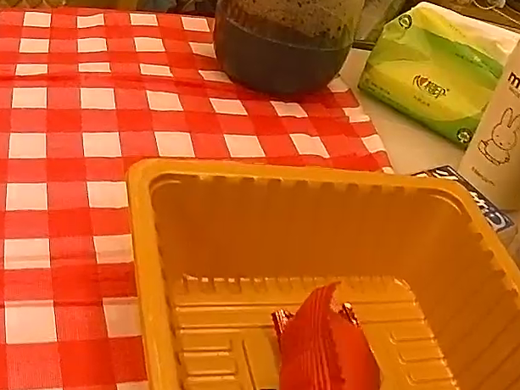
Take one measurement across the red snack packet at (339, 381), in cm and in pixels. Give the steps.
Actual size ≈ 2.2 cm
Endpoints: (280, 381), (379, 381)
Apparent size = 379 - 280 = 99 px
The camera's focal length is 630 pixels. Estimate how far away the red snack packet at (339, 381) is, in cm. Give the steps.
Distance from the camera = focal length * actual size / apparent size = 630 * 2.2 / 99 = 14.0 cm
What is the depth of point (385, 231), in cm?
39.7
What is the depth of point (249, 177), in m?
0.35
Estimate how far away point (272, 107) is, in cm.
53.7
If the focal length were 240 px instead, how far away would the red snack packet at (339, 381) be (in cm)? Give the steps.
Distance from the camera = focal length * actual size / apparent size = 240 * 2.2 / 99 = 5.3 cm
